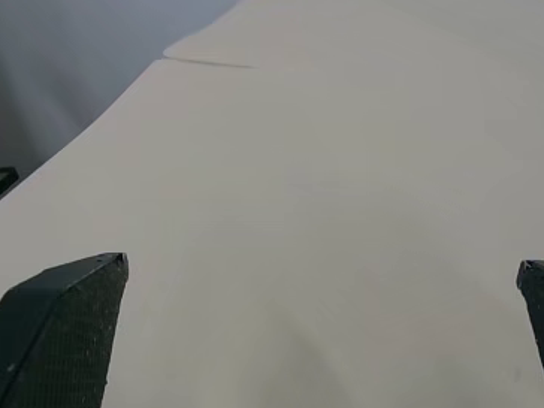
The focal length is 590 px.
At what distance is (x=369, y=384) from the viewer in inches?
6.20

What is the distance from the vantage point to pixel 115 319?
0.320 ft

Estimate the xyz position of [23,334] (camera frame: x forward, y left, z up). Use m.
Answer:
(0.068, 0.029, -0.015)

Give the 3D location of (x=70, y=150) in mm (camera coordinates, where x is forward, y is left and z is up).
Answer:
(336, 113, 30)

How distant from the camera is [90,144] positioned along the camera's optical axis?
34.0cm

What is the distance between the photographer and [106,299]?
0.09 metres

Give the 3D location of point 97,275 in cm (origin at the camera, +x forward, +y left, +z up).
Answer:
(9.1, 2.7, -1.1)

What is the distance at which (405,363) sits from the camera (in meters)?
0.16

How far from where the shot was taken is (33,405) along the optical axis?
6.5 cm

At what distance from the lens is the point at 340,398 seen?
0.16 meters

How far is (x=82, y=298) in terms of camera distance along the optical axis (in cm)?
8.3

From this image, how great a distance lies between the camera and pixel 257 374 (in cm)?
16.9
